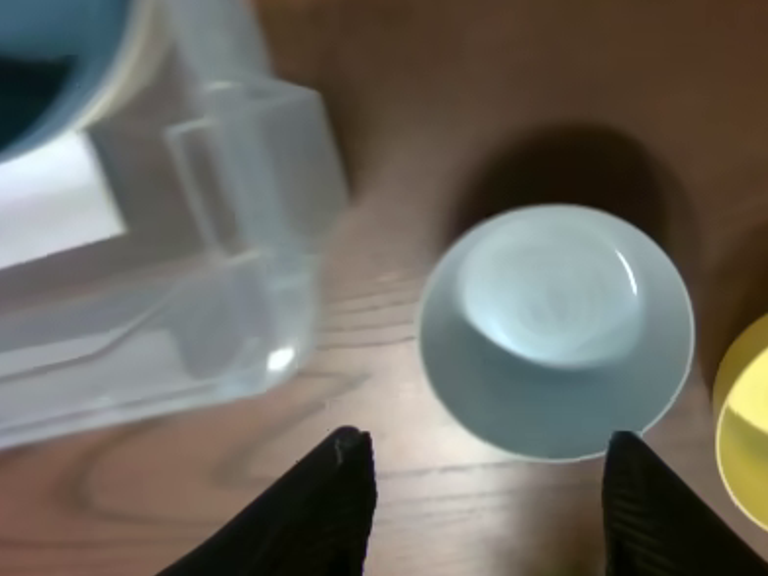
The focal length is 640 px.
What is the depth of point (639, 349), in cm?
30.8
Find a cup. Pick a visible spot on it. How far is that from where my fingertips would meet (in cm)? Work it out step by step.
Where the fingertips would meet: at (478, 481), depth: about 9.5 cm
Cup: at (557, 316), depth: about 31.9 cm
Ahead = object depth - fingertip depth = 31.9 - 9.5 = 22.4 cm
Right of the fingertips: about 3.9 cm
Down from the fingertips: about -0.1 cm
Straight-line distance = sqrt(ahead^2 + right^2 + down^2) = sqrt(22.4^2 + 3.9^2 + (-0.1)^2) = 22.7 cm
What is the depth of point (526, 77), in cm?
29.1
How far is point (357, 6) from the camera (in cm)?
28.7
